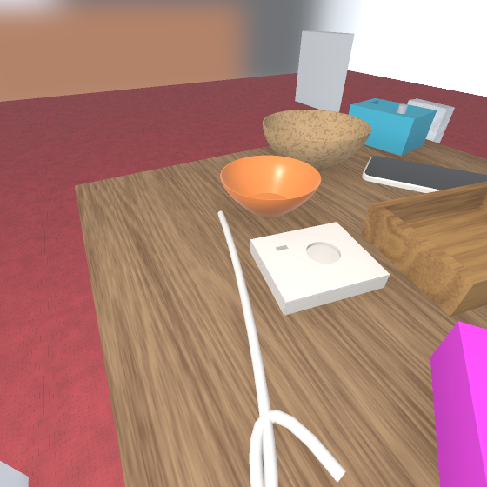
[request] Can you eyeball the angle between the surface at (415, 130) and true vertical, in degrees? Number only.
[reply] 1
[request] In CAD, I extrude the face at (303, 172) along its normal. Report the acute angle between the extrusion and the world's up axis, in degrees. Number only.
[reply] 61
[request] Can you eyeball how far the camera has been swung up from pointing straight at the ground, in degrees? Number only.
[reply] 51
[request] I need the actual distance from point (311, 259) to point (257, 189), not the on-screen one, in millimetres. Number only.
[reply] 138
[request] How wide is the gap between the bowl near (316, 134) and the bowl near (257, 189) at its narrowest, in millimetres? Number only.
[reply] 13
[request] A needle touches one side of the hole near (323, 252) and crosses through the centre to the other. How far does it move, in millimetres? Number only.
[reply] 28
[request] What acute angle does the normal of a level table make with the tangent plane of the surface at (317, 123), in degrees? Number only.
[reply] 26
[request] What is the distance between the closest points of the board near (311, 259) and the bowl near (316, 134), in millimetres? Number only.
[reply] 102
